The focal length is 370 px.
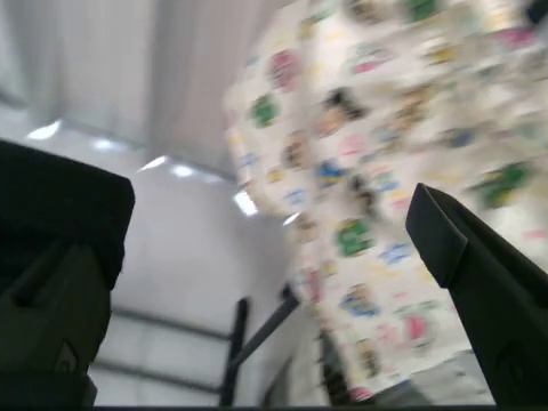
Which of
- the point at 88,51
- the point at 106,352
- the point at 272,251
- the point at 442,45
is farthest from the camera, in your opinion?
the point at 272,251

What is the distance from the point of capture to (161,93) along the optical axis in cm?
118.0

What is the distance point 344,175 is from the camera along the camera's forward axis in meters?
0.44

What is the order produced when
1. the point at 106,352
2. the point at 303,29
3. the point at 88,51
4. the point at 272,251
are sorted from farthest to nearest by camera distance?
the point at 272,251 → the point at 88,51 → the point at 106,352 → the point at 303,29

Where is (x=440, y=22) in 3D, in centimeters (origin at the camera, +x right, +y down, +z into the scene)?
(14.7, -16.3, 33.9)

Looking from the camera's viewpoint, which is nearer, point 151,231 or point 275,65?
point 275,65

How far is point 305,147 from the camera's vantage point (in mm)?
492

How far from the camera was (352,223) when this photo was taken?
0.46 meters

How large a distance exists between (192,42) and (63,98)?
58.7 centimetres

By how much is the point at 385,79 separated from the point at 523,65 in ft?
0.36

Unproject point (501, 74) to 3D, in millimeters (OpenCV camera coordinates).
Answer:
(189, -109, 321)

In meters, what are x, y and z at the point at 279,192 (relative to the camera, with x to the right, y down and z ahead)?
(0.006, -0.020, 0.554)

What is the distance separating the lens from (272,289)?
1.25 metres

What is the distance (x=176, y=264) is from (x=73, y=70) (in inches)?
28.67

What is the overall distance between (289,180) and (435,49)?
25.2 centimetres

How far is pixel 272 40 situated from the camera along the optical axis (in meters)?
0.48

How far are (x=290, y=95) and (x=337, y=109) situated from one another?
0.09 m

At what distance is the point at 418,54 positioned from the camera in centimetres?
35.2

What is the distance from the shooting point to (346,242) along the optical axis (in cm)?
47.6

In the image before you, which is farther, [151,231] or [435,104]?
[151,231]

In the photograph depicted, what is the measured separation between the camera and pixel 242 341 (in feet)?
3.59

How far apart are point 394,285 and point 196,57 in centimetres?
90.2

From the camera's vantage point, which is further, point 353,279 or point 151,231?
point 151,231
